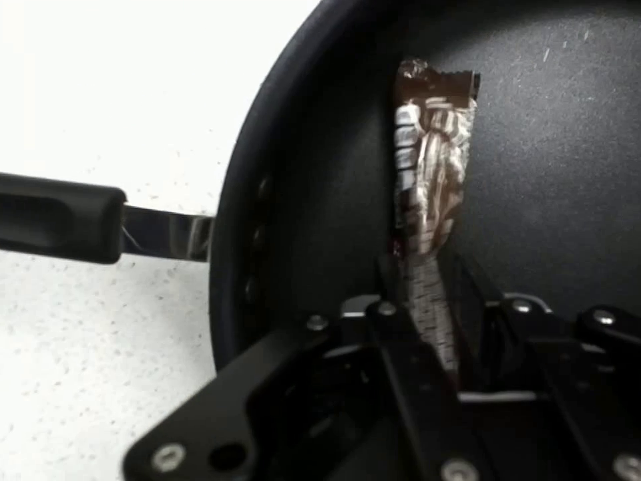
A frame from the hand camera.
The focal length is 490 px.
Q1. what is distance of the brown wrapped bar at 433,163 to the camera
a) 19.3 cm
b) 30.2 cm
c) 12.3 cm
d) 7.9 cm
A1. a) 19.3 cm

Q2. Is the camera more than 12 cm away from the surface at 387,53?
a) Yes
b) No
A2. a) Yes

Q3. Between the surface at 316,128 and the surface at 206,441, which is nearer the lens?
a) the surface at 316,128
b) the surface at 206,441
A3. b) the surface at 206,441

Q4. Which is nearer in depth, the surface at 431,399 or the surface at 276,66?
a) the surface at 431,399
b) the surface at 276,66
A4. a) the surface at 431,399

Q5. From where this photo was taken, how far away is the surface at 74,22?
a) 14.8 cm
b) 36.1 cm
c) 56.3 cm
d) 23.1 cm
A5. d) 23.1 cm

